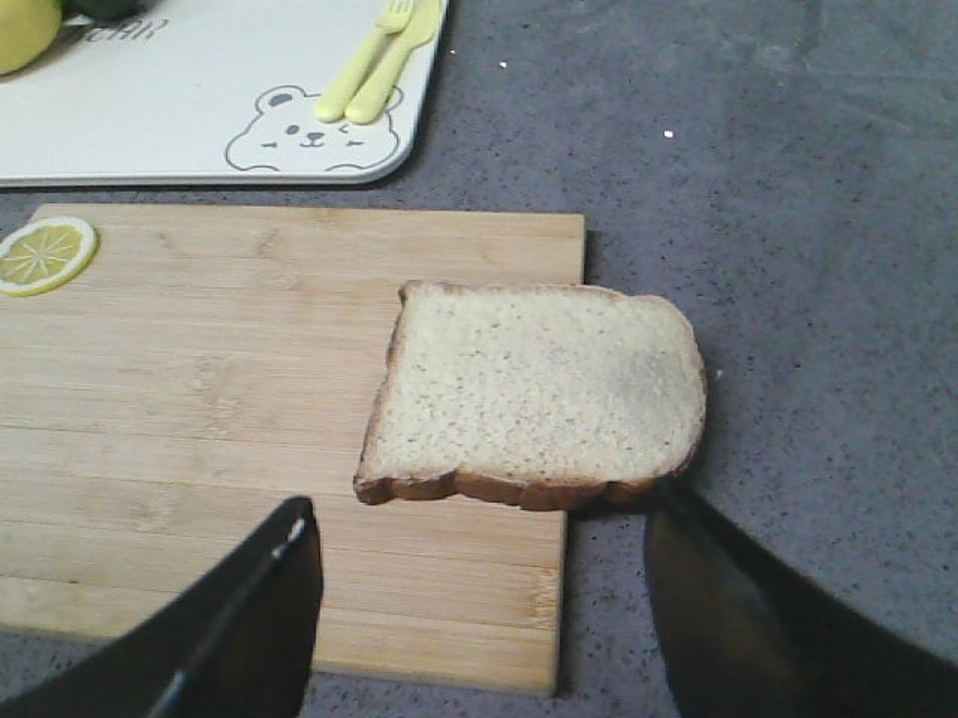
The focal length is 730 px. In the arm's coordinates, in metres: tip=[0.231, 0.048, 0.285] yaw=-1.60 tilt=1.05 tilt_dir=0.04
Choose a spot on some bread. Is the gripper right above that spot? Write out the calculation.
Bread: at (541, 397)
Spot straight below the gripper: below the picture
Gap right in the picture ~ 0.005 m
Gap up in the picture ~ 0.128 m
Picture right, in the arm's axes = (cos(yaw), sin(yaw)) = (cos(-1.60), sin(-1.60)) = (-0.029, -1.000)
Picture up, in the arm's axes = (-sin(yaw), cos(yaw)) = (1.000, -0.029)
Move = gap right * picture right + gap up * picture up = 0.005 * (-0.029, -1.000) + 0.128 * (1.000, -0.029) = (0.128, -0.009) m
Target = tip + move = (0.231, 0.048) + (0.128, -0.009) = (0.359, 0.039) m
Distance to move = sqrt(0.128**2 + (-0.009)**2) = 0.128 m
Lined up (within 0.02 m)? 0.128 >= 0.02, so no
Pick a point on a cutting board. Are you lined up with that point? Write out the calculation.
Cutting board: at (190, 385)
Spot straight below the gripper: below the picture
Gap right in the picture ~ -0.160 m
Gap up in the picture ~ 0.157 m
Picture right, in the arm's axes = (cos(yaw), sin(yaw)) = (cos(-1.60), sin(-1.60)) = (-0.029, -1.000)
Picture up, in the arm's axes = (-sin(yaw), cos(yaw)) = (1.000, -0.029)
Move = gap right * picture right + gap up * picture up = -0.160 * (-0.029, -1.000) + 0.157 * (1.000, -0.029) = (0.162, 0.155) m
Target = tip + move = (0.231, 0.048) + (0.162, 0.155) = (0.393, 0.203) m
Distance to move = sqrt(0.162**2 + 0.155**2) = 0.224 m
Lined up (within 0.02 m)? 0.224 >= 0.02, so no
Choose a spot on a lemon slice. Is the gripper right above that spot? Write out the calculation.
Lemon slice: at (48, 250)
Spot straight below the gripper: below the picture
Gap right in the picture ~ -0.258 m
Gap up in the picture ~ 0.251 m
Picture right, in the arm's axes = (cos(yaw), sin(yaw)) = (cos(-1.60), sin(-1.60)) = (-0.029, -1.000)
Picture up, in the arm's axes = (-sin(yaw), cos(yaw)) = (1.000, -0.029)
Move = gap right * picture right + gap up * picture up = -0.258 * (-0.029, -1.000) + 0.251 * (1.000, -0.029) = (0.258, 0.251) m
Target = tip + move = (0.231, 0.048) + (0.258, 0.251) = (0.489, 0.299) m
Distance to move = sqrt(0.258**2 + 0.251**2) = 0.360 m
Lined up (within 0.02 m)? 0.360 >= 0.02, so no
